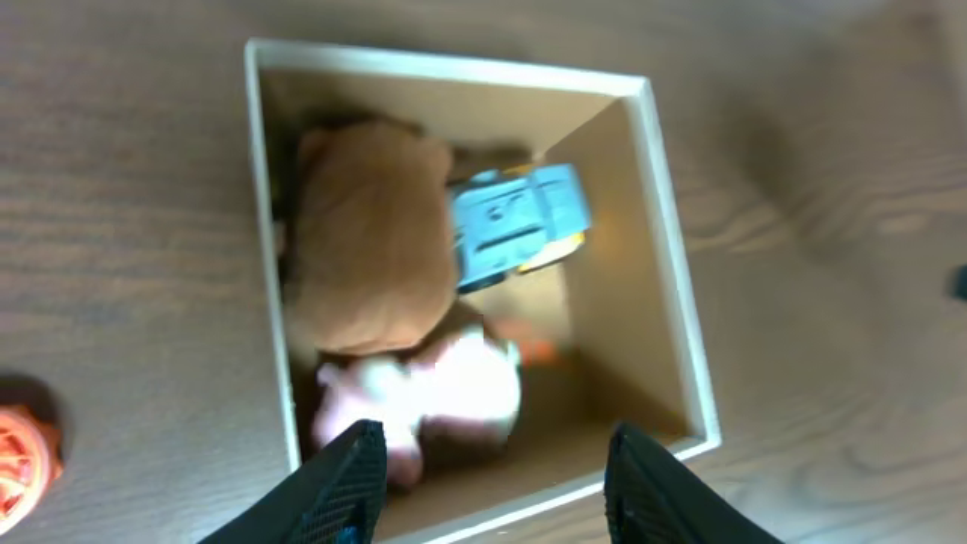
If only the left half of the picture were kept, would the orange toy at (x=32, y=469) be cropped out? no
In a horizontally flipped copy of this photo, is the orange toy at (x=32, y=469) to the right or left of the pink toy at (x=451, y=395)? right
